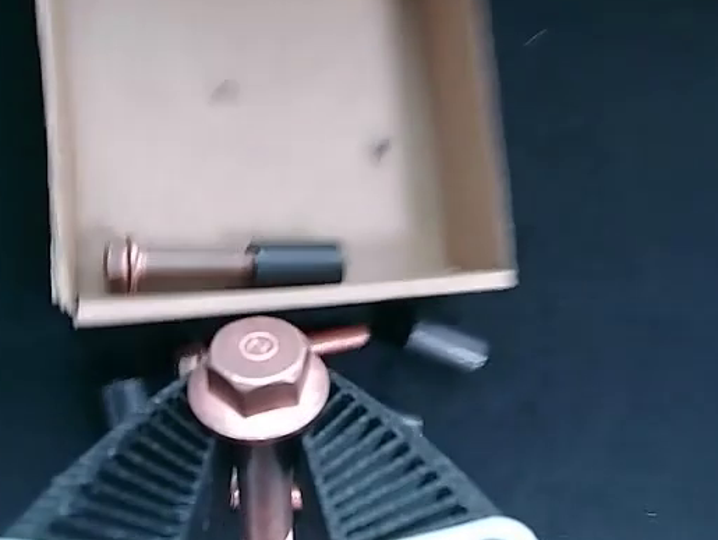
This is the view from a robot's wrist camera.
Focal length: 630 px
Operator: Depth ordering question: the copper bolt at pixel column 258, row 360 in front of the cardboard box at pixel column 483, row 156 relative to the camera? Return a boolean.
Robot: true
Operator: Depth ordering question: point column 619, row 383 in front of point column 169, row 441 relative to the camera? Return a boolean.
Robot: false
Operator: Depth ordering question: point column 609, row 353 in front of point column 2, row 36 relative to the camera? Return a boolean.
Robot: false
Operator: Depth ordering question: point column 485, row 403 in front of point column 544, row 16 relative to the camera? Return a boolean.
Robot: true
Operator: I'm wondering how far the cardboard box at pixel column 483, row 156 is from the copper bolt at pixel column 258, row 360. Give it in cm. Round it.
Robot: I'd say 17 cm.
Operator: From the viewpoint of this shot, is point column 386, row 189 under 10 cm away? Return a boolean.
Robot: false
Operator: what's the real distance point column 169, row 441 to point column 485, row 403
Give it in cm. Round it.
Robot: Somewhere around 18 cm.
